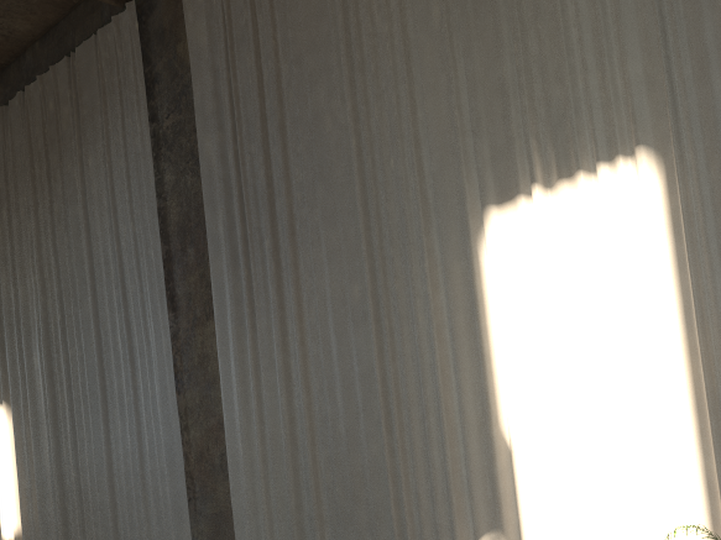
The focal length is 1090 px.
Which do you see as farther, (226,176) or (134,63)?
(134,63)

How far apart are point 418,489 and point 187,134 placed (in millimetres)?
5783

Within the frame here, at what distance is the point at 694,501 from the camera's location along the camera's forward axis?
7.95 metres

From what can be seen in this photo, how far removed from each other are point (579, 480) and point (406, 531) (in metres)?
2.07

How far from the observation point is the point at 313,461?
1122 centimetres

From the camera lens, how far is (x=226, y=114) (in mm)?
12893

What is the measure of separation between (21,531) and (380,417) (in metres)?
7.79

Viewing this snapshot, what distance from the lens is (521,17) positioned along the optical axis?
32.3 feet

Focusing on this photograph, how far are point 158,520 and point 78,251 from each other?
3969 millimetres

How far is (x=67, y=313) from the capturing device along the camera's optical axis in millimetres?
15228

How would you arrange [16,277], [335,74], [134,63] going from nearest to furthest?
[335,74] < [134,63] < [16,277]

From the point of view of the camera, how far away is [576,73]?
9381mm

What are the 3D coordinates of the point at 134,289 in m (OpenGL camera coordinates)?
(-2.81, -0.28, -14.06)

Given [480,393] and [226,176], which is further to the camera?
[226,176]

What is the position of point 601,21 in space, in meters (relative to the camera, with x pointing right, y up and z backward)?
(1.96, 1.98, -9.20)

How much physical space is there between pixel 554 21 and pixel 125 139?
6.74 metres

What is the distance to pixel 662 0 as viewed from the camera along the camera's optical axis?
882 centimetres

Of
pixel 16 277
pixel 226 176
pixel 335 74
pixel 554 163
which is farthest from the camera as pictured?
pixel 16 277

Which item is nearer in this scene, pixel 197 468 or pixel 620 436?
pixel 620 436

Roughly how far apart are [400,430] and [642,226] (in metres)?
3.11

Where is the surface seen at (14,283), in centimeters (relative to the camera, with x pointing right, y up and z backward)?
(-497, -25, -1642)

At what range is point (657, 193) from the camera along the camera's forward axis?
28.3 ft

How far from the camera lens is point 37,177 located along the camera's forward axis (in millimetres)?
16174
